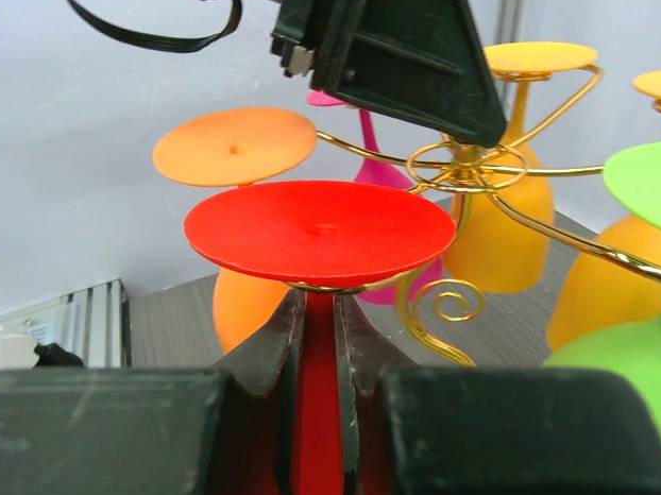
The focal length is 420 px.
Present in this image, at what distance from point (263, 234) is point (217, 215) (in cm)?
1.8

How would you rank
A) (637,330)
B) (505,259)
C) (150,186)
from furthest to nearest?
(150,186) > (505,259) > (637,330)

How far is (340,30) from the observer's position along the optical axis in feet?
0.483

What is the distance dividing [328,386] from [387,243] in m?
0.041

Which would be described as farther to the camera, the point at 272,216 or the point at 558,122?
the point at 558,122

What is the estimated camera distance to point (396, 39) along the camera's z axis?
159mm

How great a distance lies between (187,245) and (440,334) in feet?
1.392

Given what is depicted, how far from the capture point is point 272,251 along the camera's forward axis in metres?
0.106

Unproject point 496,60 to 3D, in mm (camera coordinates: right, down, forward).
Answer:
(102, -115, 257)

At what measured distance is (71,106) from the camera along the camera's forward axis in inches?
20.93

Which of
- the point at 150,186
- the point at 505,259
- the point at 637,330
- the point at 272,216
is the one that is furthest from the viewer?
the point at 150,186

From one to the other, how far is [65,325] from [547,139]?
0.823 meters

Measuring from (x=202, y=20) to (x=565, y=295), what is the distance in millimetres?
519

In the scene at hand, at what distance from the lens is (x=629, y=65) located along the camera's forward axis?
56.1 cm

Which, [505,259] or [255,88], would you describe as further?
[255,88]

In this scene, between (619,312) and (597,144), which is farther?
(597,144)

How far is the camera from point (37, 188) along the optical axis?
1.855ft

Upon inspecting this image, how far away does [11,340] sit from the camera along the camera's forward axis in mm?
328

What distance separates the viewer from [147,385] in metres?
0.033

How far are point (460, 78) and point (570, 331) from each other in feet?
0.560

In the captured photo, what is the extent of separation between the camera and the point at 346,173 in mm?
728

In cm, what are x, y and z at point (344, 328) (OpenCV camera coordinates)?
(0.4, 2.0, 10.5)

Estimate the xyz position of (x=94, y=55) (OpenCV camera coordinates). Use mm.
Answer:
(-295, -239, 513)
